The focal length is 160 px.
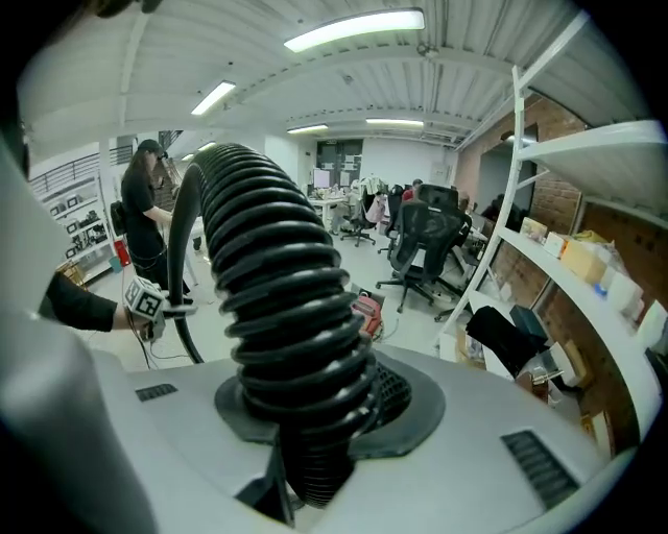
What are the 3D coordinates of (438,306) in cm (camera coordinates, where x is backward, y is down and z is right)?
(-152.5, 47.4, 118.5)

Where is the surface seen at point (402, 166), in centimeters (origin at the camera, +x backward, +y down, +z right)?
(-414.9, -295.5, 215.3)

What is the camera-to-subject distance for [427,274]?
1269 mm

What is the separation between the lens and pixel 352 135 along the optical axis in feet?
13.388

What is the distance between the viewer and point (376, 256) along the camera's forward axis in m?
2.538

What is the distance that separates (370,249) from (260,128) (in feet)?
13.820

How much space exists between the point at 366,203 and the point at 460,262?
1926mm

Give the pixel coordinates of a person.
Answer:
(141, 209)

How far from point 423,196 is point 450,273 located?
172.4 cm

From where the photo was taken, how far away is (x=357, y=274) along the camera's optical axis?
79.67 inches

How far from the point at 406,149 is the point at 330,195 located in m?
3.240

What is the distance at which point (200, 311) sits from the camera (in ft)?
4.182

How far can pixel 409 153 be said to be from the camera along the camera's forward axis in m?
3.910

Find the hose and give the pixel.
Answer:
(276, 282)

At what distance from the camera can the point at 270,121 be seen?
127.94 inches

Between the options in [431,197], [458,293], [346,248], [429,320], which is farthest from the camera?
[346,248]

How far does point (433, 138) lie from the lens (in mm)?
3217

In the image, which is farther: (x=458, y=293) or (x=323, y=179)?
(x=323, y=179)
